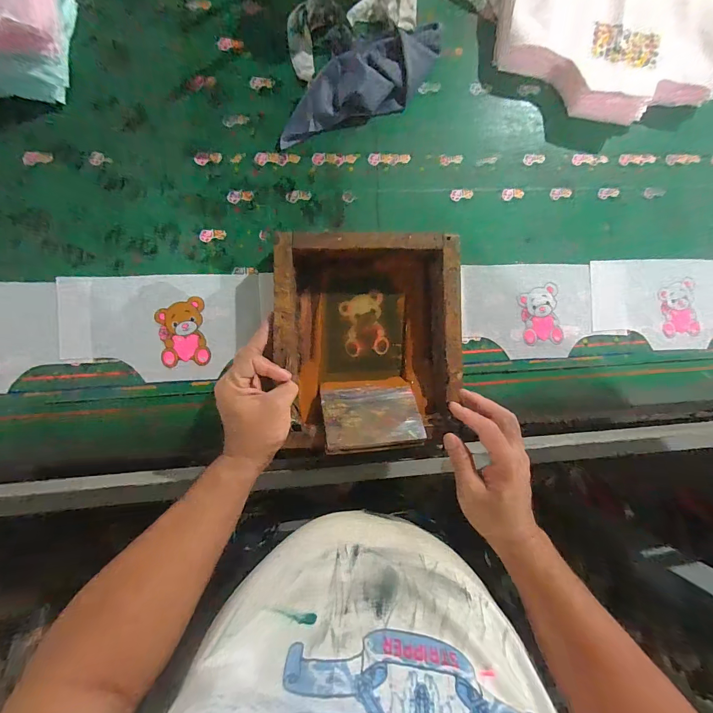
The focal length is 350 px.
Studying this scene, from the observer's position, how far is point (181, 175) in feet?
1.53

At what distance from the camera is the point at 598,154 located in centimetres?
53.3

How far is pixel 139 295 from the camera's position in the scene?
454mm

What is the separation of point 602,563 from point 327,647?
173.1 centimetres

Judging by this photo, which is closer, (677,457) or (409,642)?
(409,642)

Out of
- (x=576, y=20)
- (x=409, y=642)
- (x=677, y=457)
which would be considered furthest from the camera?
(x=677, y=457)

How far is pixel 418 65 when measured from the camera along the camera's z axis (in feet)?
1.62

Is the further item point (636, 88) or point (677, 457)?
point (677, 457)

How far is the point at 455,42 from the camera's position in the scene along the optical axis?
0.51m

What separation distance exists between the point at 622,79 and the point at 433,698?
0.75 metres

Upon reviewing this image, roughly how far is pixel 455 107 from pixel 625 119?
260mm

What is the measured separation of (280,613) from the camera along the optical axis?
0.28m

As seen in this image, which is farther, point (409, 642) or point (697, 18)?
point (697, 18)

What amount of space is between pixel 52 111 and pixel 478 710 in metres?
0.76

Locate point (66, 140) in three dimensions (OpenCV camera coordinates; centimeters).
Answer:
(-37.8, -28.0, 45.8)

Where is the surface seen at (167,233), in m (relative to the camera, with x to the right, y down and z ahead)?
(-0.248, -0.161, 0.463)

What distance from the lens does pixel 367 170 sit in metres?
0.49

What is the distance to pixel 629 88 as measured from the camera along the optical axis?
0.50 meters

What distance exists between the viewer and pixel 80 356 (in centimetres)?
45.2

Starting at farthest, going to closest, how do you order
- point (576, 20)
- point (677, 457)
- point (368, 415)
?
point (677, 457), point (576, 20), point (368, 415)

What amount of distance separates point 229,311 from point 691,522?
1.85 metres

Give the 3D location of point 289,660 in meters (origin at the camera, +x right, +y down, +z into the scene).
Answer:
(-0.048, 0.217, 0.251)

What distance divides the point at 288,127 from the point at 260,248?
6.69 inches
